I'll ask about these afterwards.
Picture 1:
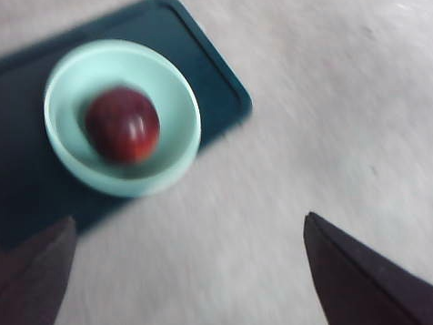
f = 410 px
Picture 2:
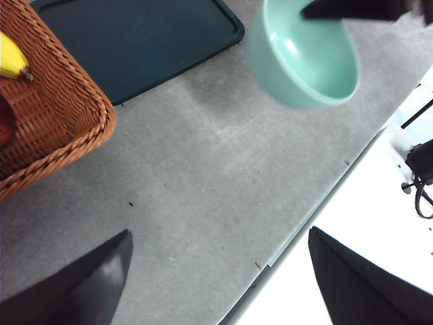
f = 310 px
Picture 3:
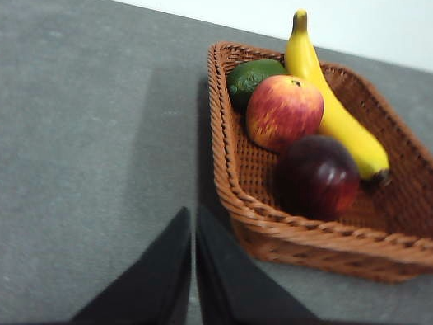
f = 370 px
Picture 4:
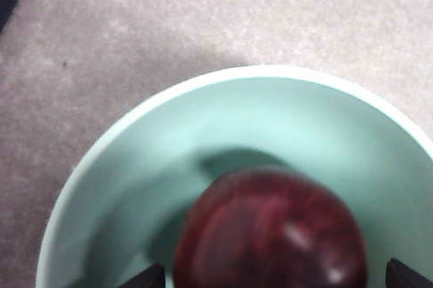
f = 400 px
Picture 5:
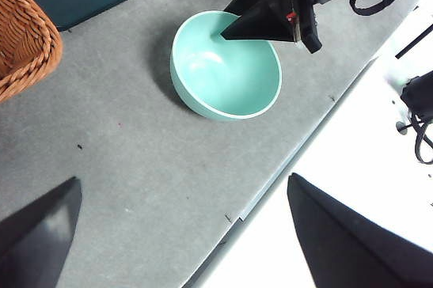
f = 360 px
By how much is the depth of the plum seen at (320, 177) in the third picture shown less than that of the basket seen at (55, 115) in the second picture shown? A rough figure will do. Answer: 6 cm
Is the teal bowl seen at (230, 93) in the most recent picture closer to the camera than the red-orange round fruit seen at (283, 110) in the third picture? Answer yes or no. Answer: No
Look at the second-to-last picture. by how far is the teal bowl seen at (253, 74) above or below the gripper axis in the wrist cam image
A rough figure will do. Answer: 6 cm up
